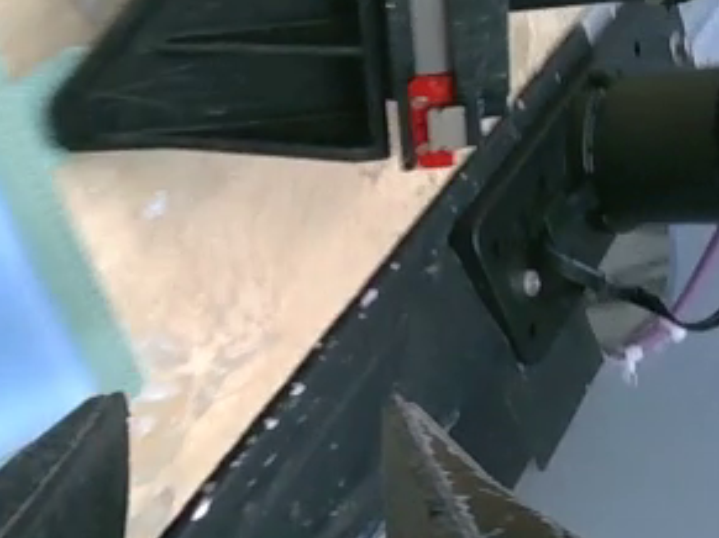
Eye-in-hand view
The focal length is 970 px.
### Tell me how far into the scene the spot at pixel x=201, y=144 sits, measured from the camera. (Unit: mm) Number only.
212

### Which sits closer to the camera, the spot at pixel x=522, y=149 or the spot at pixel x=357, y=62, in this frame?
spot at pixel x=357, y=62

### At what distance from the camera does the spot at pixel x=213, y=349 appear? (Unit: mm) Number only.
269

### Which is more close to camera, the spot at pixel x=58, y=156 or the spot at pixel x=253, y=260?
spot at pixel x=58, y=156

